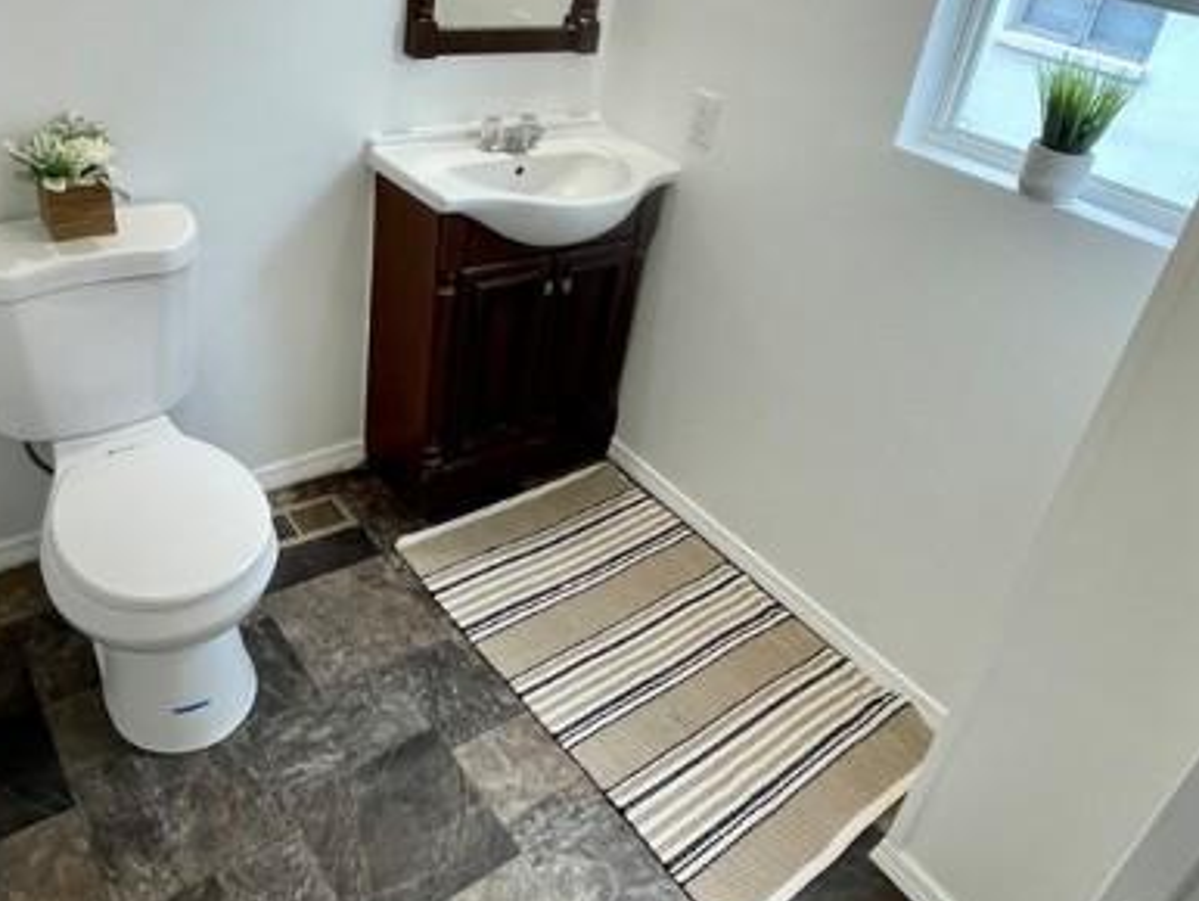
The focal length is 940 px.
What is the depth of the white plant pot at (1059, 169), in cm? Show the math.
Edge pixels: (1020, 167), (1085, 183)
True size ≈ 11.1 cm
Apparent size = √((1085 - 1020)² + (183 - 167)²) = 67 px
Depth = focal length × true size / apparent size = 940 × 11.1 / 67 = 155.7 cm
